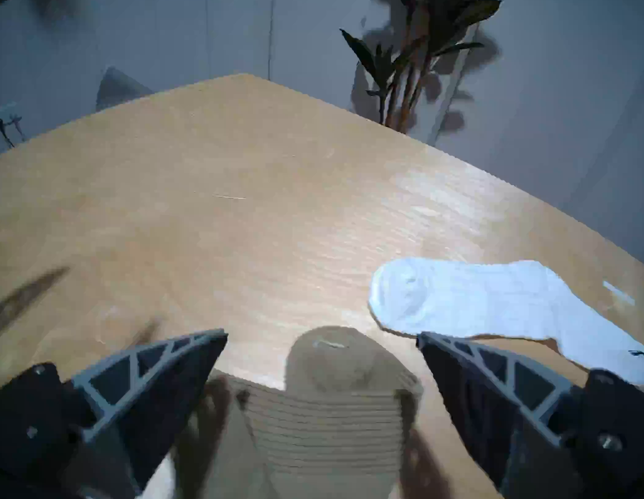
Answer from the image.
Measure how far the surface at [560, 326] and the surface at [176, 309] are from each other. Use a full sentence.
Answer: The distance from the surface at [560, 326] to the surface at [176, 309] is 28.8 centimeters.
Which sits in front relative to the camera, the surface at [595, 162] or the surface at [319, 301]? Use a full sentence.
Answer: Comparing how far the surface at [595, 162] and the surface at [319, 301] are from the camera, the nearer is the surface at [319, 301].
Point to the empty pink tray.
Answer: I can't tell, because I don't see any empty pink tray.
